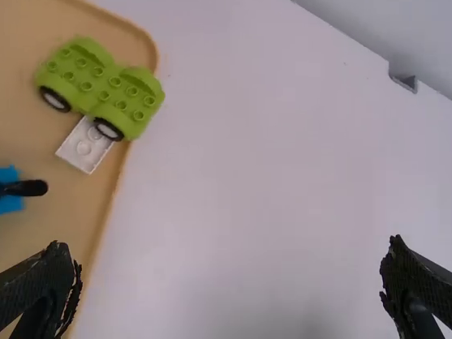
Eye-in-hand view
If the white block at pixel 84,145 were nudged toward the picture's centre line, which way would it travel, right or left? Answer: right
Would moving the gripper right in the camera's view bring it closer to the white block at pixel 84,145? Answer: no
